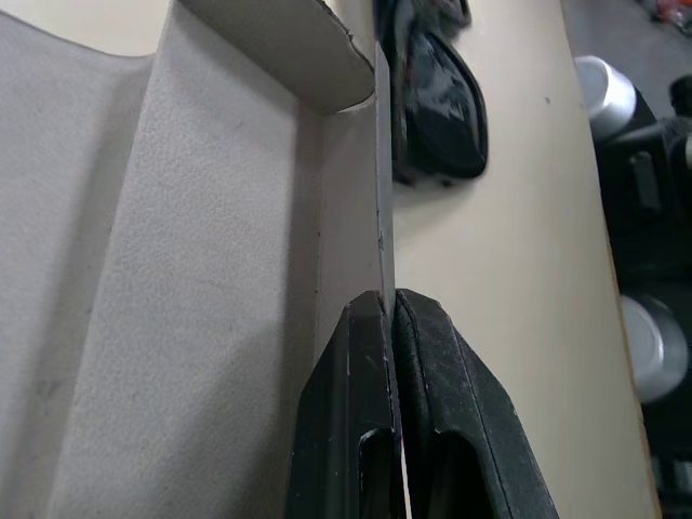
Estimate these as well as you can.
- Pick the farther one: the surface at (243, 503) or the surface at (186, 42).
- the surface at (186, 42)
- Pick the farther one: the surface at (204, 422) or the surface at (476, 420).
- the surface at (204, 422)
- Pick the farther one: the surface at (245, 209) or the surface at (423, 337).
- the surface at (245, 209)
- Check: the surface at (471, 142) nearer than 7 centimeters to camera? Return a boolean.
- false
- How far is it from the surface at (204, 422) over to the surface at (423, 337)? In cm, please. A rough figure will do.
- 5 centimeters
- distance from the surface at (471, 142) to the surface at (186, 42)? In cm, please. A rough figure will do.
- 10 centimeters
